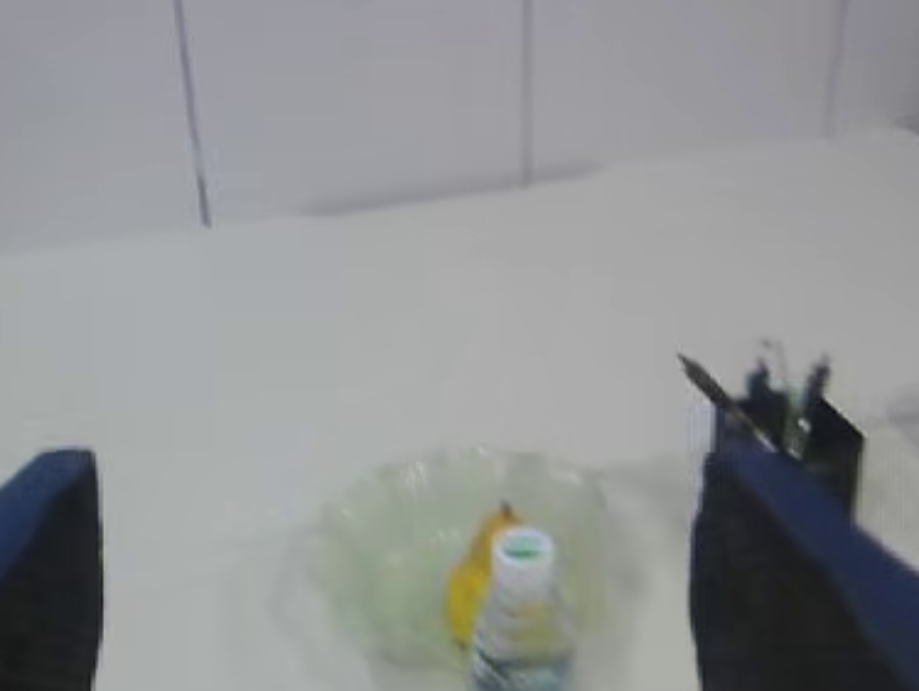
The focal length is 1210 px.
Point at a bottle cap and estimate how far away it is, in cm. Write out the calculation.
Pixel: (522, 552)
Opposite edges: (523, 527), (523, 593)
Apparent span = 593 − 527 = 66 px
Physical span ≈ 3.3 cm
Depth = focal length × physical span ÷ apparent span = 1210 × 3.3 ÷ 66 = 60.5 cm
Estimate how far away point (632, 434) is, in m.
0.995
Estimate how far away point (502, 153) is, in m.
1.481
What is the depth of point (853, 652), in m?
0.084
